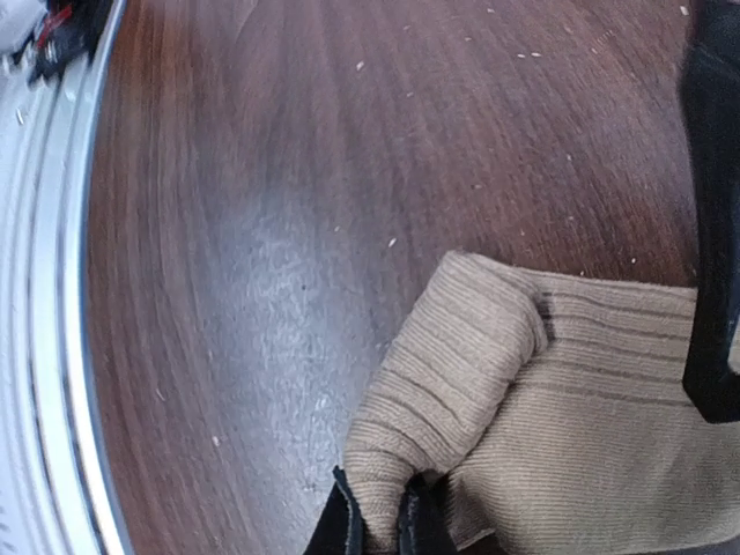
**distance camera the spot at (495,228)
I need it in centimeters. No need to be exact.**
Approximately 11 cm.

**distance camera the spot at (367,137)
I need it in centimeters. No need to be exact.**
Approximately 12 cm.

**distance camera the spot at (428,157)
I need it in centimeters. No need to be exact.**
Approximately 12 cm.

**distance camera the spot at (98,109)
I need it in centimeters. No need to be exact.**
Approximately 16 cm.

**distance camera the spot at (75,261)
I need it in centimeters. No need to be exact.**
Approximately 14 cm.

**distance camera the spot at (78,261)
I need it in centimeters. No need to be exact.**
Approximately 14 cm.

**Please report the distance between the lens and the spot at (186,124). I need it in centimeters. No need to be exact.**
Approximately 14 cm.

